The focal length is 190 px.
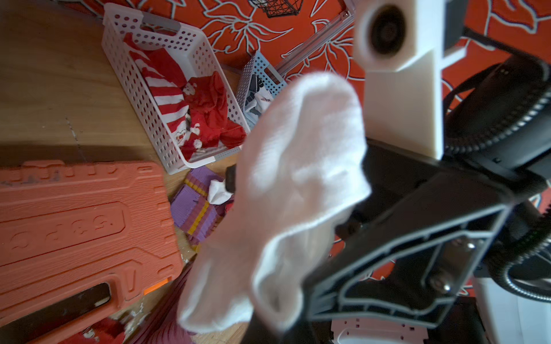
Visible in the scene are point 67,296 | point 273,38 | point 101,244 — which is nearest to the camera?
point 67,296

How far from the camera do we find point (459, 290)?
0.257 ft

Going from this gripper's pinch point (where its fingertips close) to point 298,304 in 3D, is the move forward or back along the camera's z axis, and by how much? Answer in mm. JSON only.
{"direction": "back", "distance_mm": 29}

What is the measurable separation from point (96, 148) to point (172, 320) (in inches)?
11.15

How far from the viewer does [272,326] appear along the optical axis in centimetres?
6.1

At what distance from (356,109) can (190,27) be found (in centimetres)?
53.5

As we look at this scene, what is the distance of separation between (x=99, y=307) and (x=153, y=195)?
144 mm

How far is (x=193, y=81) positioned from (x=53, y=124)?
23.3 cm

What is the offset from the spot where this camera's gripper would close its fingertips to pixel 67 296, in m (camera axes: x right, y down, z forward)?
(-0.239, 0.087, 0.123)

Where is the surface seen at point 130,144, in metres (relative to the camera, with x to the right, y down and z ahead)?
(-0.277, -0.039, 0.360)

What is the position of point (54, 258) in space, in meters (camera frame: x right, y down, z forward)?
(-0.254, 0.098, 0.218)

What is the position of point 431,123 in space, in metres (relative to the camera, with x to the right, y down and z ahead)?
(0.072, -0.019, 0.091)

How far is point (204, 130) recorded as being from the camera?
446 millimetres

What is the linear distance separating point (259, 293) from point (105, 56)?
19.86 inches

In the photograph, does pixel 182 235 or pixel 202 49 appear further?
pixel 202 49

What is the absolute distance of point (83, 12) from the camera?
0.377 meters

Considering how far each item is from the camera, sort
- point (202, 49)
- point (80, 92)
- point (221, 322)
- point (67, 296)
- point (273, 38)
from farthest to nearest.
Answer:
point (273, 38), point (202, 49), point (80, 92), point (67, 296), point (221, 322)

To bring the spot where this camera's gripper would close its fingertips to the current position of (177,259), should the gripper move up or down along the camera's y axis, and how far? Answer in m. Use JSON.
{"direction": "down", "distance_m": 0.090}

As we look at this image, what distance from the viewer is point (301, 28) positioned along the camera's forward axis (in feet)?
2.120

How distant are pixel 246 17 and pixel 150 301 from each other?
638 mm

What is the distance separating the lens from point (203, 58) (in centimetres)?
50.2

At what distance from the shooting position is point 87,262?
23.7 cm

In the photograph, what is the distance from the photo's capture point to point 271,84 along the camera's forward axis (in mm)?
760

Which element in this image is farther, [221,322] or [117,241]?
[117,241]

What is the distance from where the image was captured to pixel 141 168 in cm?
31.0

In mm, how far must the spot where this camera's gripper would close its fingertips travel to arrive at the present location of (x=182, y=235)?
350
